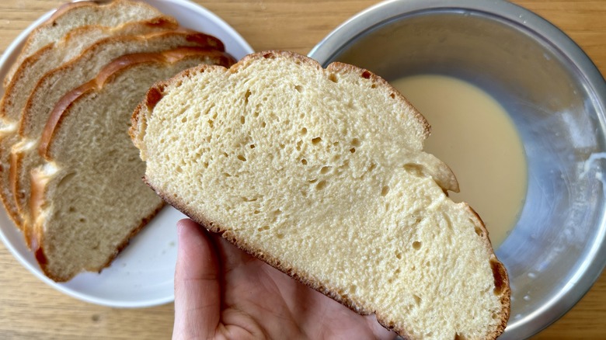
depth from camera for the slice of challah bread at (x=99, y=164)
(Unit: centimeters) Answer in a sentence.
I'd estimate 34.8 centimetres.
